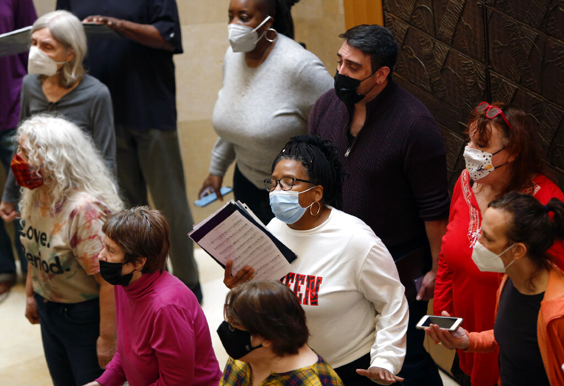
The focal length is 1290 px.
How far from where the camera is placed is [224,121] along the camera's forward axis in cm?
680

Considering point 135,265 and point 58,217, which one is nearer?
point 135,265

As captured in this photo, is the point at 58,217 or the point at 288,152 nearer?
the point at 288,152

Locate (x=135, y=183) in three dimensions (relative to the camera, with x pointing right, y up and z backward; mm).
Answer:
(-1046, 71, -9242)

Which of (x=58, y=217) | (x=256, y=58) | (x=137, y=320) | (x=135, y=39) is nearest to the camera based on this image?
(x=137, y=320)

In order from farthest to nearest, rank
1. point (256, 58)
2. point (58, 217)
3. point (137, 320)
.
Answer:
point (256, 58) → point (58, 217) → point (137, 320)

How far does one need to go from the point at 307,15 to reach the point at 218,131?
8.81 feet

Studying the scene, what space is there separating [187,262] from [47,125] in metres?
3.72

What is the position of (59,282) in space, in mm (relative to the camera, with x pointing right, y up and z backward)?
(-971, -389, -5629)

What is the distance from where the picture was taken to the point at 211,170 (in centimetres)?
761

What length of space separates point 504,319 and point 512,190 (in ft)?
2.45

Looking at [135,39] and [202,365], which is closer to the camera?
[202,365]

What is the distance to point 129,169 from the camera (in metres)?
9.15

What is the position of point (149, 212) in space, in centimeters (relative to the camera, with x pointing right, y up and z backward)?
(-49, -7, -477)

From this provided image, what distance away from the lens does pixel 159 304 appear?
4.48 metres

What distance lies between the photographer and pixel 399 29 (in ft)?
22.9

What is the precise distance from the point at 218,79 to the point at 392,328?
6.88 m

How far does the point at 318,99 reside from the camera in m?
6.04

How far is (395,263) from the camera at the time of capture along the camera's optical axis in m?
5.42

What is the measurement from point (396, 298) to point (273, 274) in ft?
1.43

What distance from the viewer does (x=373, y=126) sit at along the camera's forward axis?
538 cm

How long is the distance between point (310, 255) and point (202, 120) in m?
6.83

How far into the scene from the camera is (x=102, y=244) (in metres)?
5.50
